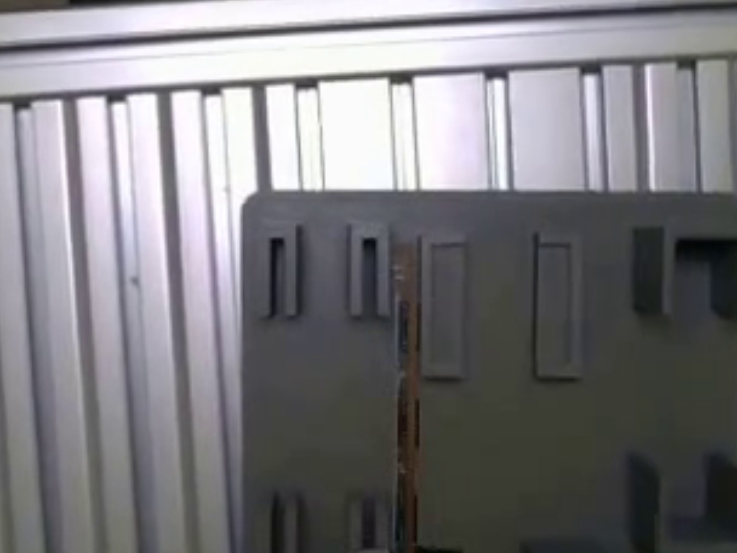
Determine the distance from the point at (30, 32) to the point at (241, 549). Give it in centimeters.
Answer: 23.5
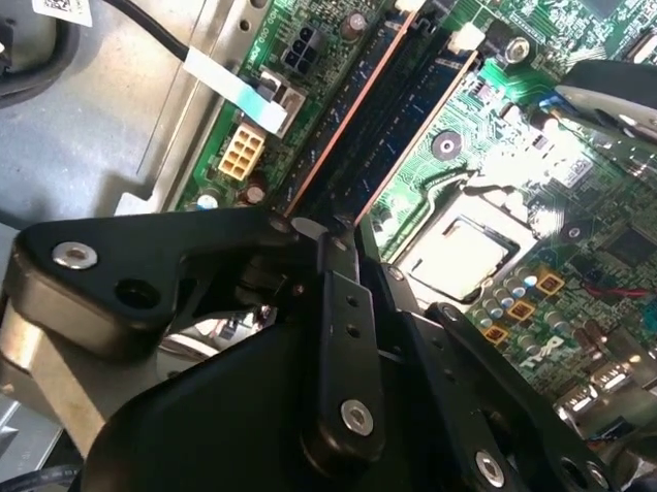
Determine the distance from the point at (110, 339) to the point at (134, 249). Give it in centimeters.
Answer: 2.0
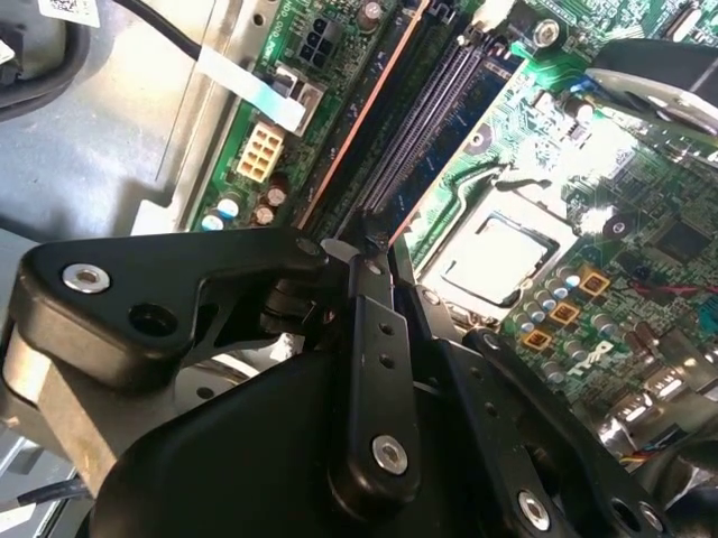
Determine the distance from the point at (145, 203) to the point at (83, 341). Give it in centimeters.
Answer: 12.9
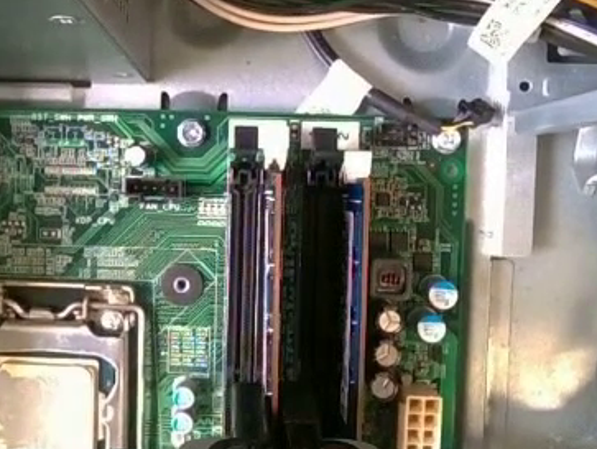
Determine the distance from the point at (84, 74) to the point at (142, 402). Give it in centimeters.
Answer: 9.4
